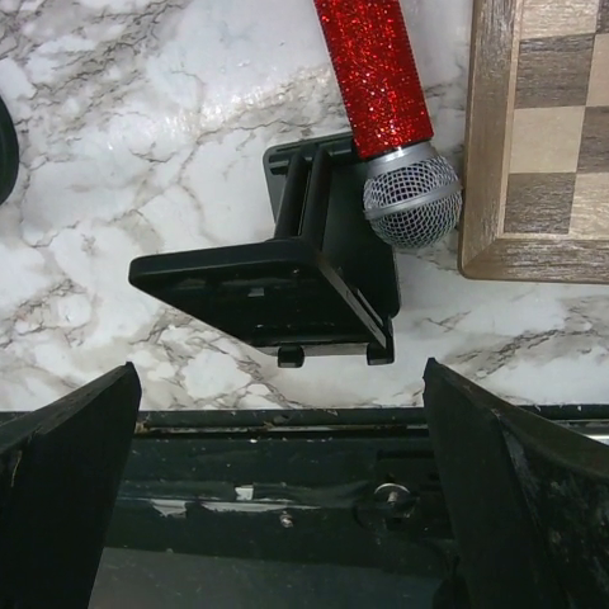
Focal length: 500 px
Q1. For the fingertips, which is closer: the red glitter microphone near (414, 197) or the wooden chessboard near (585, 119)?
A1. the red glitter microphone

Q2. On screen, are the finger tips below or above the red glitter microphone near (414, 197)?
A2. below

